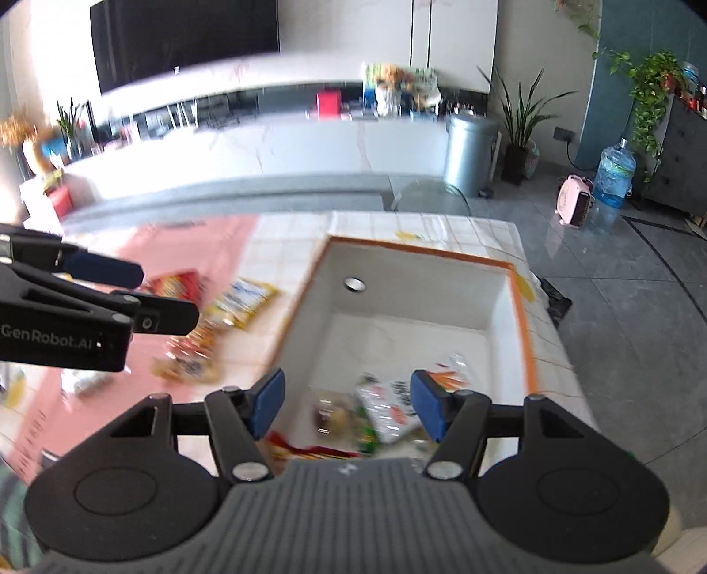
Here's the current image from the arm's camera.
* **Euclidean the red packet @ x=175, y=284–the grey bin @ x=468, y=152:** 146.9cm.
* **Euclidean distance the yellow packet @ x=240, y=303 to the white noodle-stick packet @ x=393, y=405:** 24.8cm.
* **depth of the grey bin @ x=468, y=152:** 144.0cm.
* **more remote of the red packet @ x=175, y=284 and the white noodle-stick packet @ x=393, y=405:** The red packet.
